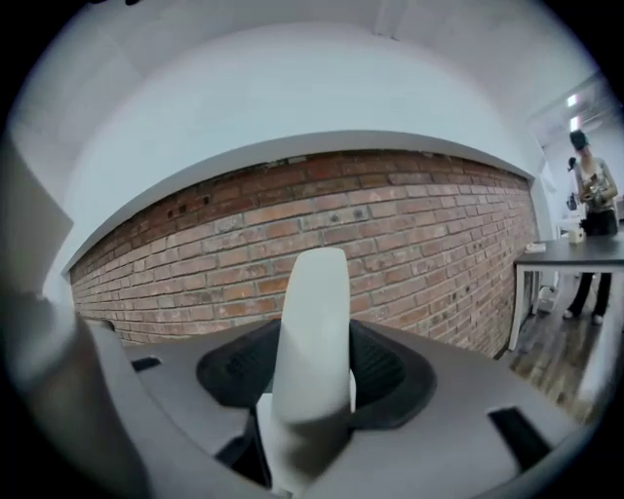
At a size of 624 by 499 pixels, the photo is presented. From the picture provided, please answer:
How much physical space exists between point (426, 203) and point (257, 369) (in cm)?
72.5

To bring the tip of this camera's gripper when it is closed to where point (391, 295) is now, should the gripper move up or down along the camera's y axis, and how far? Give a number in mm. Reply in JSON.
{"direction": "down", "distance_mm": 116}

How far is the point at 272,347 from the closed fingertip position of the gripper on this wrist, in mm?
33

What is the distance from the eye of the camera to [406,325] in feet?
1.577

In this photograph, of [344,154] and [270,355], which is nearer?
[270,355]

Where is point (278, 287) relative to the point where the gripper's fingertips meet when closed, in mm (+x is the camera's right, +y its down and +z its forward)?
(-113, 72, 362)

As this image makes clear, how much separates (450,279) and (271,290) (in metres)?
0.742

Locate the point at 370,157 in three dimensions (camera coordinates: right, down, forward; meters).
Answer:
(0.220, -0.367, 0.513)

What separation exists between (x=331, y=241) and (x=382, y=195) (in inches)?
10.57

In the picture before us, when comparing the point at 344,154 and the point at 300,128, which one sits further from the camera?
the point at 344,154

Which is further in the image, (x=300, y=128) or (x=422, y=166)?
(x=422, y=166)

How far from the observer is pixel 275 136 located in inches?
13.76

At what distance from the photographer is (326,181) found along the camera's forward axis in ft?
1.635

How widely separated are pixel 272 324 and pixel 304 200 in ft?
1.498

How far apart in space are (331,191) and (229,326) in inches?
23.71

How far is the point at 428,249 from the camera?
506 mm

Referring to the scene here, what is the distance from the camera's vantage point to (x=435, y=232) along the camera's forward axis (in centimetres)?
51.3

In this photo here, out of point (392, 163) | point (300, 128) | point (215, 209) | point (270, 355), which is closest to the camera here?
point (270, 355)

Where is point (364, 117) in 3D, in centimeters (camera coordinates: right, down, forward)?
(15.9, -42.6, 36.8)

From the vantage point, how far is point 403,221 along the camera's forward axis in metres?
0.506

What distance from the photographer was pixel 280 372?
0.075 m

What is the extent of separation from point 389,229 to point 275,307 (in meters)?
0.484

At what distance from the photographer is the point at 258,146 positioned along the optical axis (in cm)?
36.3

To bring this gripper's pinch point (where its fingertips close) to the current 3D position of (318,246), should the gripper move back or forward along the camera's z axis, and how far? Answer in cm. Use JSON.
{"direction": "forward", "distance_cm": 37.7}

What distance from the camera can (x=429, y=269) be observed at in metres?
0.501

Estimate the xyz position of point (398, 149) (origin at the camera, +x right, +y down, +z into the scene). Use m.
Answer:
(0.367, -0.438, 0.524)

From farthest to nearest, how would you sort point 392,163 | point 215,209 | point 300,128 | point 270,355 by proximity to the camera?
1. point 392,163
2. point 215,209
3. point 300,128
4. point 270,355
